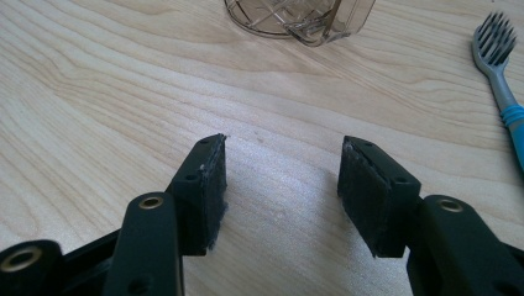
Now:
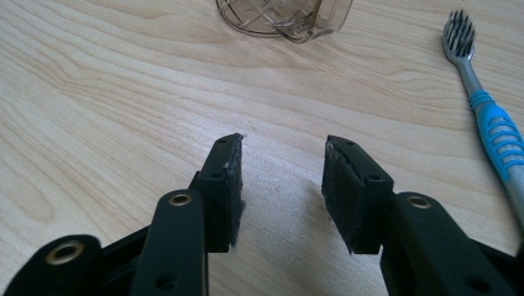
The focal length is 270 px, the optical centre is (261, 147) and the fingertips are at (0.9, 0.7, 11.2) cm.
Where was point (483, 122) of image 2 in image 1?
[521, 141]
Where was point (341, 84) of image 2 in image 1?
[357, 93]
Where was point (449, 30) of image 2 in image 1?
[484, 34]
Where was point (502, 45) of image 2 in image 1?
out of view
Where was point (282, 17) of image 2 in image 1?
[294, 17]
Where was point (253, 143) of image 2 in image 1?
[259, 155]
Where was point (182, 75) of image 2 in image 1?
[184, 78]
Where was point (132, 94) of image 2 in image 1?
[130, 97]
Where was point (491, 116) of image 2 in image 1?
out of view
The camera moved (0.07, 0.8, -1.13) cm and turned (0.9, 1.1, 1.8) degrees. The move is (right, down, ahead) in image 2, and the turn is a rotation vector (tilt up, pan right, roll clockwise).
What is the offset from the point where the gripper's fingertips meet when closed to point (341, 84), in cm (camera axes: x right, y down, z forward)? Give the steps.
Match in image 1: (357, 93)
Lens distortion: small
Corrected for the turn = (357, 93) rotated by (-0.9, -1.1, -1.8) degrees = (349, 95)
Disparity in y = 95 - 84 = 11 px
Pixels from centre = 95 - 147 = -52 px
Depth = (focal length * move down - pixels from centre * move ahead) / disparity = (270 * 0.8 - (-52) * (-1.13)) / 11 = (216 - 58.76) / 11 = 157.24 / 11 = 14.3 cm
Right of the camera = (x - centre x) * depth / focal length = (341 - 261) * 14.3 / 270 = 4.2 cm
Down from the camera = (y - centre y) * depth / focal length = (84 - 147) * 14.3 / 270 = -3.3 cm
Offset = (right, down, depth) - fingertips = (4.2, -3.3, 14.3) - (0.9, 0.7, 11.2) = (3.3, -4.0, 3.1) cm
Between the fingers? no
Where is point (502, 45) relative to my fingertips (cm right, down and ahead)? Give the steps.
Match in image 1: out of view, so can't triangulate
Depth by eye: about 16.6 cm
Right of the camera: about 15.0 cm
Down from the camera: about -6.4 cm
Offset = (right, down, depth) - fingertips = (15.0, -6.4, 16.6) - (0.9, 0.7, 11.2) = (14.1, -7.1, 5.4) cm
Between the fingers? no
